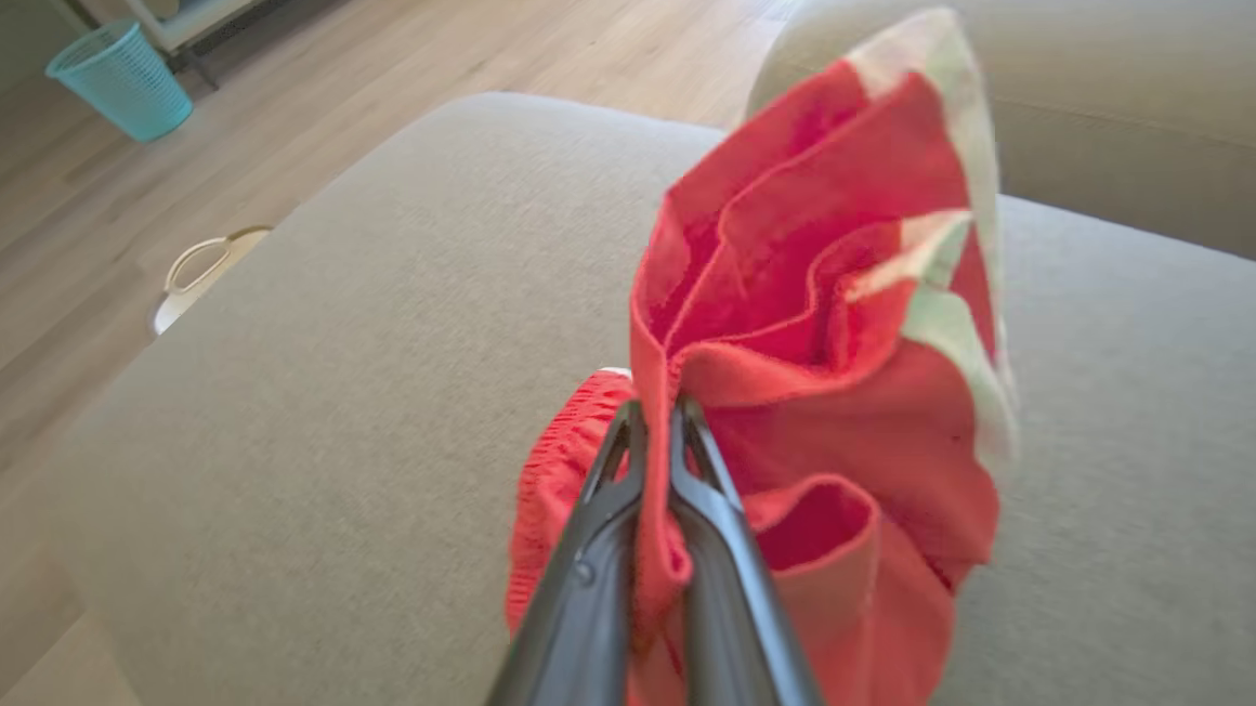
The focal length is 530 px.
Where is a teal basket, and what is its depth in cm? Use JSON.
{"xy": [112, 67], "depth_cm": 130.5}
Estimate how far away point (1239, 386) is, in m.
0.224
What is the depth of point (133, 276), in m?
1.137
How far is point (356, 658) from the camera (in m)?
0.245
